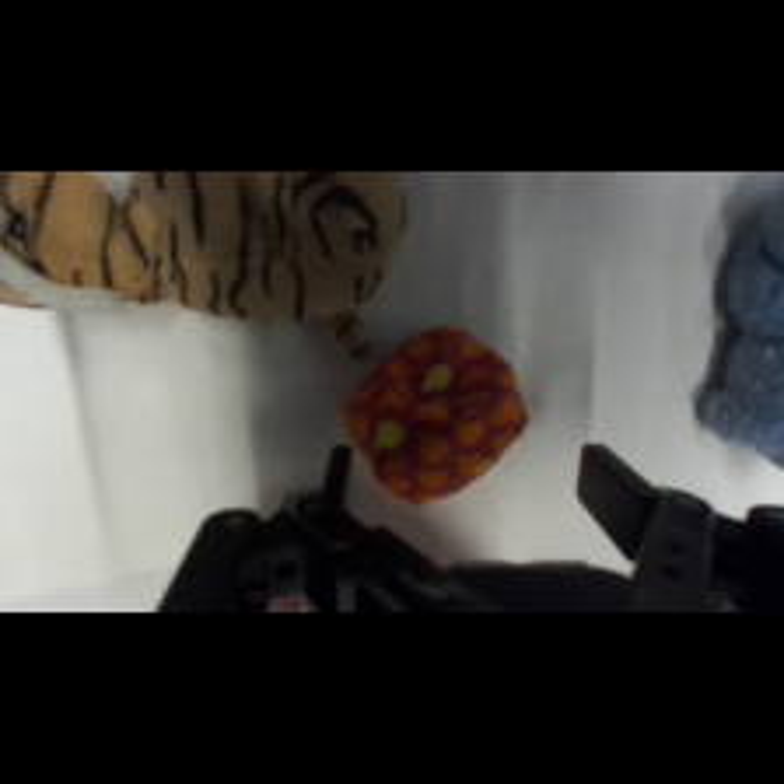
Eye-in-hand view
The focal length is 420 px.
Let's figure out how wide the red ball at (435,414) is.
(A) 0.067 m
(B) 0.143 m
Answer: A
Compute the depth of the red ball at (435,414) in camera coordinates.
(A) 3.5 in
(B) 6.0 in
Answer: B
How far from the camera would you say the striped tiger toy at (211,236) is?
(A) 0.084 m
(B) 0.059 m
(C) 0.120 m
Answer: C
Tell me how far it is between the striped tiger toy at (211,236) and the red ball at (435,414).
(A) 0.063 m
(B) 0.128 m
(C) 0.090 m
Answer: C
